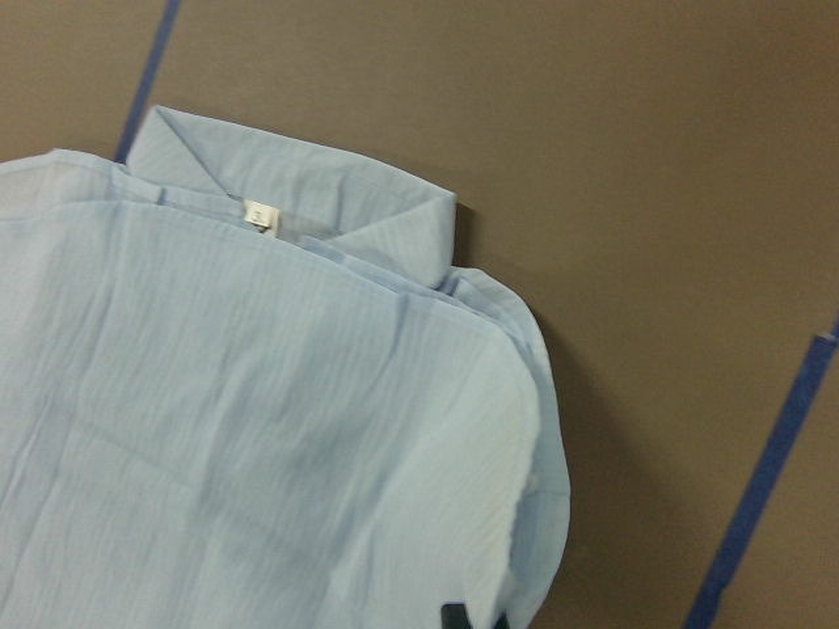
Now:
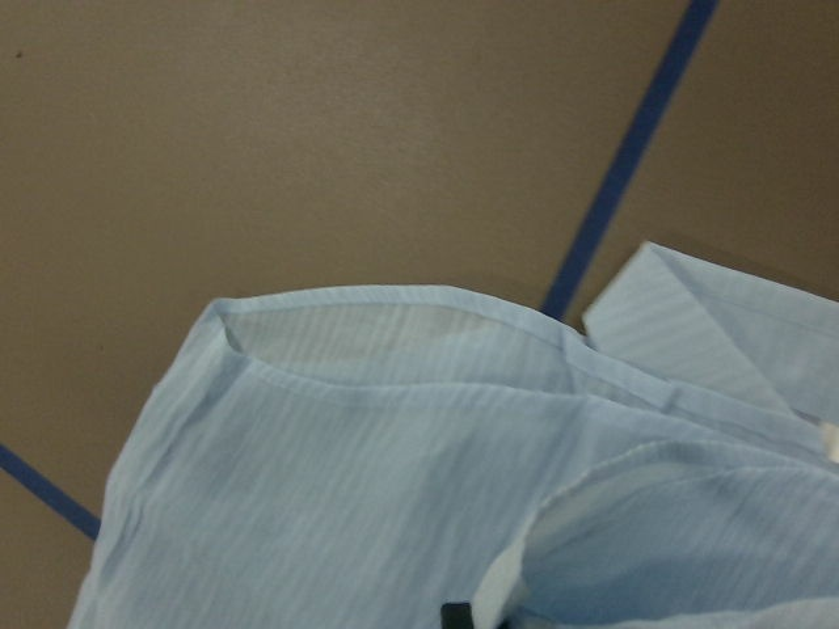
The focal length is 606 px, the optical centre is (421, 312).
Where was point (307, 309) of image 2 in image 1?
out of view
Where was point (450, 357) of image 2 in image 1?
[56, 191]
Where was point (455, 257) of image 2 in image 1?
[58, 129]
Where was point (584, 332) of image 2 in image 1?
[130, 166]
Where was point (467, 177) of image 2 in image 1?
[64, 77]
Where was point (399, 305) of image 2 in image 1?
[30, 164]
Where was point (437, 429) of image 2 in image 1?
[52, 237]
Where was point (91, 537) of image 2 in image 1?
out of view
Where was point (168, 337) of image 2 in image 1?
out of view
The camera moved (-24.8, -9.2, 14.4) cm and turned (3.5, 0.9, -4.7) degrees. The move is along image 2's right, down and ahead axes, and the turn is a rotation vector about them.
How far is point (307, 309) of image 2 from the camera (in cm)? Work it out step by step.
In image 1: out of view, so can't triangulate
Estimated depth ≈ 27.0 cm
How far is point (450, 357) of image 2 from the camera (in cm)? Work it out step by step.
In image 1: (56, 191)
Lens distortion: small
Without the rotation = (56, 191) rotated by (-3.5, -0.9, 4.7) degrees = (57, 198)
Parallax in x = 57 - 450 = -393 px
Pixels from centre = 57 - 421 = -364 px
Depth = (focal length * move right - pixels from centre * move ahead) / parallax = (606 * (-24.8) - (-364) * 14.4) / (-393) = (-15028.8 - (-5241.6)) / (-393) = -9787.2 / (-393) = 24.9 cm
